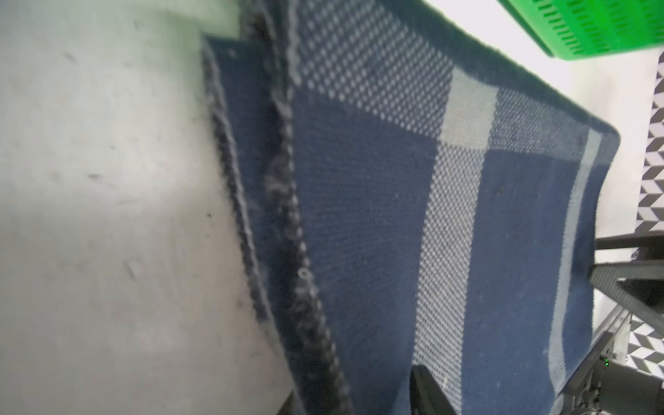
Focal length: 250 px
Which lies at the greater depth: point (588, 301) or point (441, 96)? Point (588, 301).
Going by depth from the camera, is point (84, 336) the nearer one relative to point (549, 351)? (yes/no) Yes.
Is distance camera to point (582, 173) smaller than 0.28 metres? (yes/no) Yes.
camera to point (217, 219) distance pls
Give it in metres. 0.074 metres.
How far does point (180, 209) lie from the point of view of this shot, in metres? 0.069 metres.
